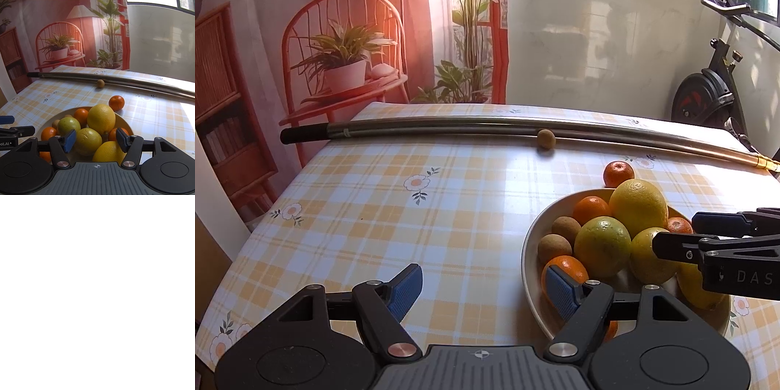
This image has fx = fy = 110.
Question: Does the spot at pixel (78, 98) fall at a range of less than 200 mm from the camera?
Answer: no

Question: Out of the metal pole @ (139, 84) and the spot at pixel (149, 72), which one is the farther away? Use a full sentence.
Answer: Depth comparison of the metal pole @ (139, 84) and the spot at pixel (149, 72): the farther is the spot at pixel (149, 72).

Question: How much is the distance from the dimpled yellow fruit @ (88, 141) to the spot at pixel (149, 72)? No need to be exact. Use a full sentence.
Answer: The direct distance between the dimpled yellow fruit @ (88, 141) and the spot at pixel (149, 72) works out to 1397 mm.

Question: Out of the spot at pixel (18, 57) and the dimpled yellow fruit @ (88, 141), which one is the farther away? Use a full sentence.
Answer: In terms of distance to the camera, between the spot at pixel (18, 57) and the dimpled yellow fruit @ (88, 141) the larger belongs to the spot at pixel (18, 57).

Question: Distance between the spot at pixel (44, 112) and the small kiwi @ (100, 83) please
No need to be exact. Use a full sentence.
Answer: From the spot at pixel (44, 112) to the small kiwi @ (100, 83) it is 196 mm.

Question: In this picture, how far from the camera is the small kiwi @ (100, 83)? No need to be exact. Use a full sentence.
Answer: The small kiwi @ (100, 83) appears at a camera distance of 360 mm.

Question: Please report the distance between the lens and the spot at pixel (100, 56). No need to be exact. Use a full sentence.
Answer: Along the camera's viewing axis, the spot at pixel (100, 56) is 1033 mm out.

